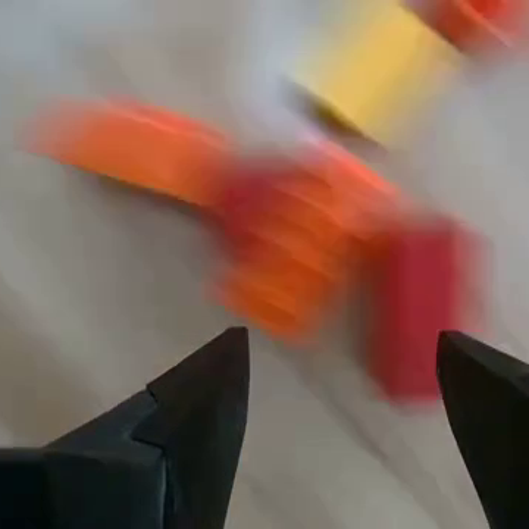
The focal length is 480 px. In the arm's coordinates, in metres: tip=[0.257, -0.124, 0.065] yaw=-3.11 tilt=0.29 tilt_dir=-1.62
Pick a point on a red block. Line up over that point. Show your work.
Red block: at (428, 285)
Going straight down, the gripper lands at: (329, 302)
Offset right in the image ≈ 0.030 m
Offset up in the image ≈ 0.009 m
Image right, in the arm's axes = (cos(yaw), sin(yaw)) = (cos(-3.11), sin(-3.11)) = (-1.000, -0.032)
Image up, in the arm's axes = (-sin(yaw), cos(yaw)) = (0.032, -1.000)
Move = offset right × image right + offset up × image up = 0.030 × (-1.000, -0.032) + 0.009 × (0.032, -1.000) = (-0.030, -0.010) m
Goal = tip + move = (0.257, -0.124) + (-0.030, -0.010) = (0.227, -0.134) m
Length of the move = √((-0.030)² + (-0.010)²) = 0.032 m
Lined up before the move (within 0.02 m)? 0.032 ≥ 0.02, so no
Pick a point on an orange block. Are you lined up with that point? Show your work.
Orange block: at (127, 140)
Going straight down, the gripper lands at: (329, 302)
Offset right in the image ≈ -0.066 m
Offset up in the image ≈ 0.054 m
Image right, in the arm's axes = (cos(yaw), sin(yaw)) = (cos(-3.11), sin(-3.11)) = (-1.000, -0.032)
Image up, in the arm's axes = (-sin(yaw), cos(yaw)) = (0.032, -1.000)
Move = offset right × image right + offset up × image up = -0.066 × (-1.000, -0.032) + 0.054 × (0.032, -1.000) = (0.068, -0.052) m
Goal = tip + move = (0.257, -0.124) + (0.068, -0.052) = (0.325, -0.176) m
Length of the move = √(0.068² + (-0.052)²) = 0.086 m
Lined up (within 0.02 m)? 0.086 ≥ 0.02, so no
